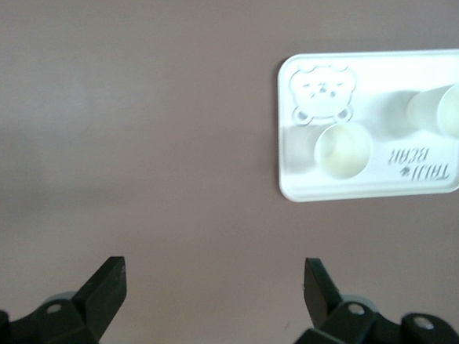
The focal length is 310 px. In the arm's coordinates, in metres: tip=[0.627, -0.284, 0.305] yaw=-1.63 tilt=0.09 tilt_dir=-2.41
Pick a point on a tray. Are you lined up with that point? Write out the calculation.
Tray: pixel (369, 85)
Where the gripper would land: (214, 169)
Gap right in the image ≈ 0.238 m
Gap up in the image ≈ 0.124 m
Image right, in the arm's axes = (cos(yaw), sin(yaw)) = (cos(-1.63), sin(-1.63)) = (-0.059, -0.998)
Image up, in the arm's axes = (-sin(yaw), cos(yaw)) = (0.998, -0.059)
Move = gap right · image right + gap up · image up = 0.238 · (-0.059, -0.998) + 0.124 · (0.998, -0.059) = (0.110, -0.245) m
New position = tip + move = (0.627, -0.284) + (0.110, -0.245) = (0.737, -0.529) m
Distance to move = √(0.110² + (-0.245)²) = 0.269 m
Lined up (within 0.02 m)? 0.269 ≥ 0.02, so no
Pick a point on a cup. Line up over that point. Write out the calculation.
Cup: pixel (448, 110)
Where the gripper would land: (214, 169)
Gap right in the image ≈ 0.318 m
Gap up in the image ≈ 0.086 m
Image right, in the arm's axes = (cos(yaw), sin(yaw)) = (cos(-1.63), sin(-1.63)) = (-0.059, -0.998)
Image up, in the arm's axes = (-sin(yaw), cos(yaw)) = (0.998, -0.059)
Move = gap right · image right + gap up · image up = 0.318 · (-0.059, -0.998) + 0.086 · (0.998, -0.059) = (0.067, -0.322) m
New position = tip + move = (0.627, -0.284) + (0.067, -0.322) = (0.694, -0.606) m
Distance to move = √(0.067² + (-0.322)²) = 0.329 m
Lined up to begin with (within 0.02 m)? 0.329 ≥ 0.02, so no
